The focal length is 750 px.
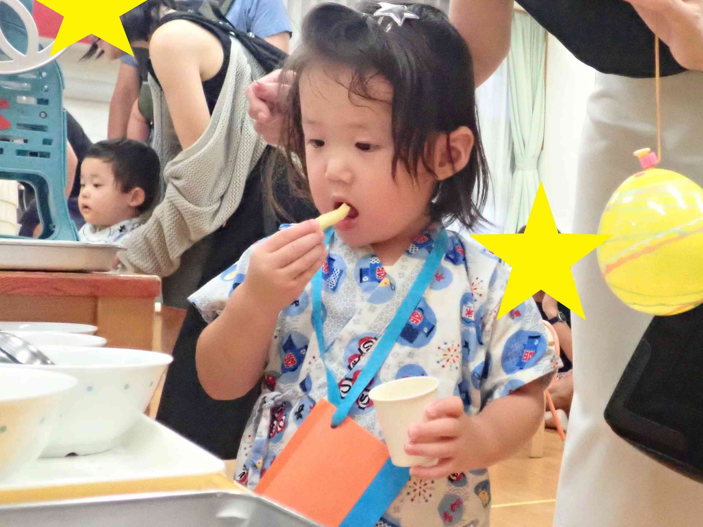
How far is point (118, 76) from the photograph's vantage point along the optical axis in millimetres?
2176

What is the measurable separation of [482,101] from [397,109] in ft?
17.2

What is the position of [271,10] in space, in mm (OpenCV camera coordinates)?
(-191, -602, 1805)

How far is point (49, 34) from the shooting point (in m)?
2.04

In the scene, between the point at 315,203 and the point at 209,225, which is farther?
the point at 209,225

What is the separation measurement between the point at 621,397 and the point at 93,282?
2.16 feet

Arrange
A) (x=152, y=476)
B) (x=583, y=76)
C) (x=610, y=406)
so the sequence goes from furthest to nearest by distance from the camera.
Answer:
(x=583, y=76), (x=610, y=406), (x=152, y=476)

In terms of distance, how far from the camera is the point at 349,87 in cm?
93

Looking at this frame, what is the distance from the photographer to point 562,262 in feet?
2.28

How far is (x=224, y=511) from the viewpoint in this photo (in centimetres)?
36

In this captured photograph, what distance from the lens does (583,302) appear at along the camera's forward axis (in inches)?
39.8

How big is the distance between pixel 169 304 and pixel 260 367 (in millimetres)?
584

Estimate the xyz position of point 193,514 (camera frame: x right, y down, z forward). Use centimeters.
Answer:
(-7, 12, 36)

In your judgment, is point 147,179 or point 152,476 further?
point 147,179

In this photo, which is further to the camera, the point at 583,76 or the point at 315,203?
the point at 583,76

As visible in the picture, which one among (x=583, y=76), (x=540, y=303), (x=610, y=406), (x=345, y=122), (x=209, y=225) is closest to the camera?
(x=610, y=406)

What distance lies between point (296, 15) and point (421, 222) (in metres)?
4.80

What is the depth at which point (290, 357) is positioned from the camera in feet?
3.24

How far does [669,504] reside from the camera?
3.05 ft

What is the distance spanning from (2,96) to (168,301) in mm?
522

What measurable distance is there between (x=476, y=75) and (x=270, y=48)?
585 millimetres

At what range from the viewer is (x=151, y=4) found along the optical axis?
4.96ft

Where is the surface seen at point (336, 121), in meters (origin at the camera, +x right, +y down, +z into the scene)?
(-0.02, -0.17, 0.93)
